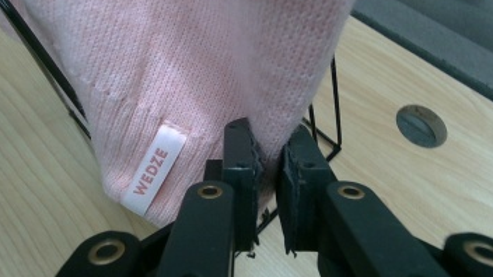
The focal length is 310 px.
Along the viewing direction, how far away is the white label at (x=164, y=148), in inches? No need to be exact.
approximately 5 in
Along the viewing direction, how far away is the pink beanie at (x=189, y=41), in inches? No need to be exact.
approximately 4 in
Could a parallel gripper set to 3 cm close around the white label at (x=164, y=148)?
yes
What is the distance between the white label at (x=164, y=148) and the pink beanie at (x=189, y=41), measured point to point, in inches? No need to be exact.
approximately 2 in
